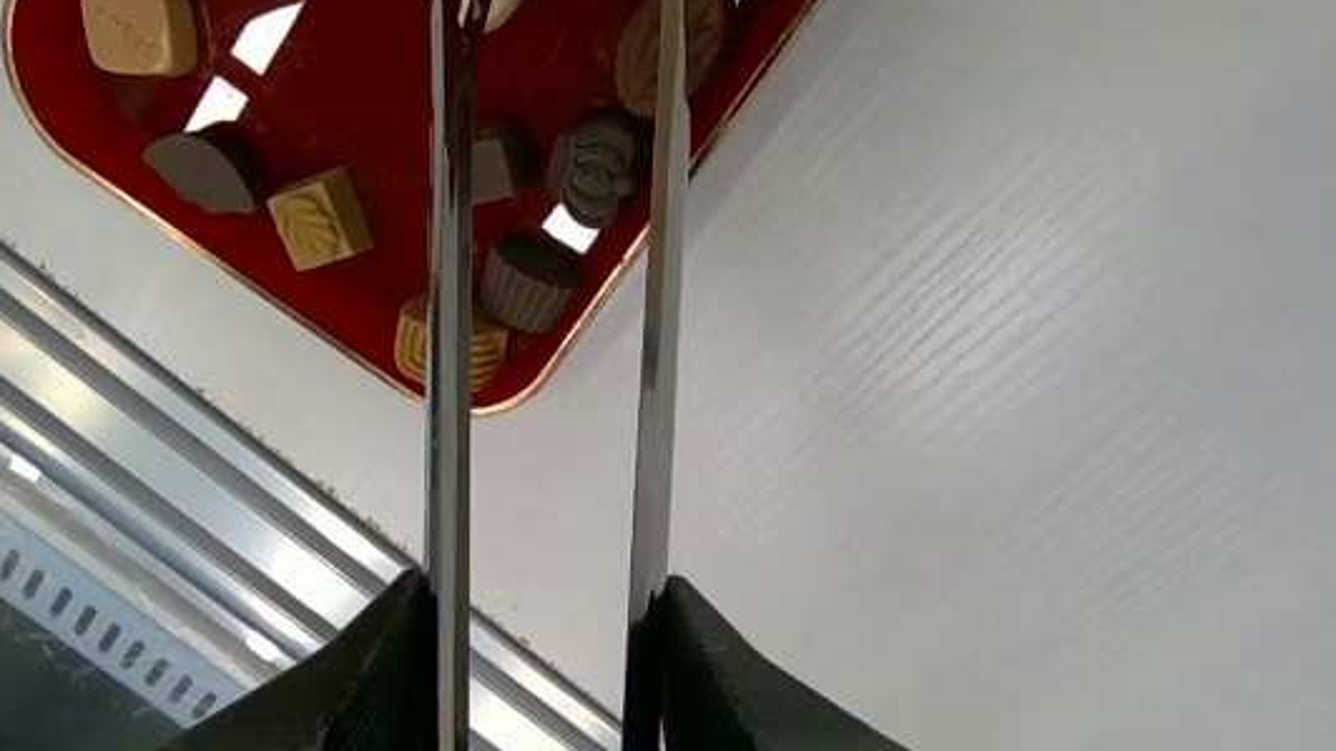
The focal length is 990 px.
The tan block at (x=320, y=219) from the red tray at (x=342, y=99), distance?
[A] 32 mm
[B] 4 mm
[C] 17 mm
[D] 9 mm
-> [A]
Determine the physical width of the tan block at (x=320, y=219).
[A] 10 mm
[B] 22 mm
-> [B]
Before the grasp: does the chocolate at (x=533, y=275) fit within a 60 mm grip aperture?
[A] No
[B] Yes
-> [B]
